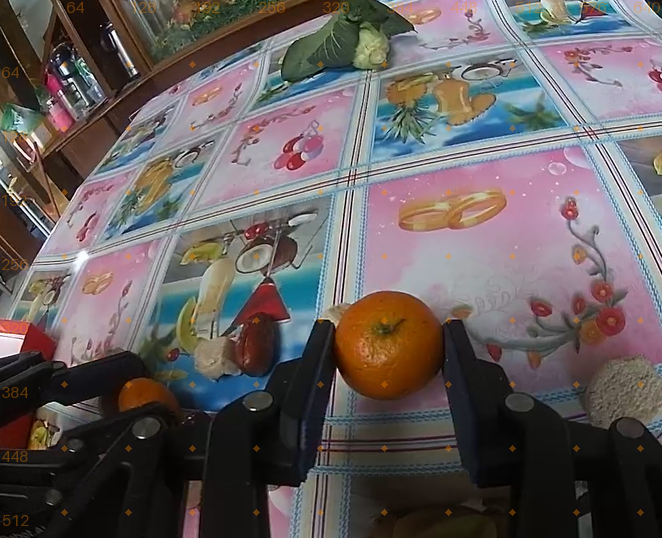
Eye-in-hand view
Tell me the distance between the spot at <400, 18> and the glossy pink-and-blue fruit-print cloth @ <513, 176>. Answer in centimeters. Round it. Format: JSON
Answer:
{"answer_cm": 23}
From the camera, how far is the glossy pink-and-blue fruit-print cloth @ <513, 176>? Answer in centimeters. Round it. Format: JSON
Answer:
{"answer_cm": 17}
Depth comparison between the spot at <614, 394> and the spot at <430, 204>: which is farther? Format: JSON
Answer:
{"answer": "spot at <430, 204>"}
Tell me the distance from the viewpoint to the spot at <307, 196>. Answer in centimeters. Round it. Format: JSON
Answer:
{"answer_cm": 23}
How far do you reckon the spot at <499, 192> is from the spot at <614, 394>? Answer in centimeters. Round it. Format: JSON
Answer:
{"answer_cm": 11}
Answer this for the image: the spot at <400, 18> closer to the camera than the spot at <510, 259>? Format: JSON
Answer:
{"answer": false}
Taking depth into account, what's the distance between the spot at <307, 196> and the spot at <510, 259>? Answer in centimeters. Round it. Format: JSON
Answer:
{"answer_cm": 13}
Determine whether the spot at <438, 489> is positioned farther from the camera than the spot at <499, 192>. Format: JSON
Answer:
{"answer": false}
